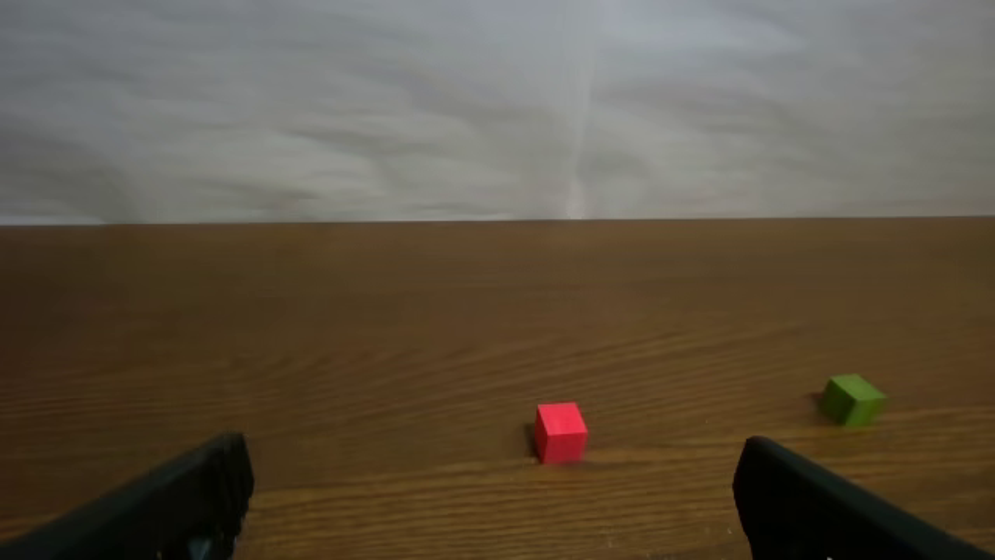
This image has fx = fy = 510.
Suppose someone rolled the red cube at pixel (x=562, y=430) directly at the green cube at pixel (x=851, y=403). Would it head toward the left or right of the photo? Right
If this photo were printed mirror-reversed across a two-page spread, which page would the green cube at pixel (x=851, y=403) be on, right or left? Left
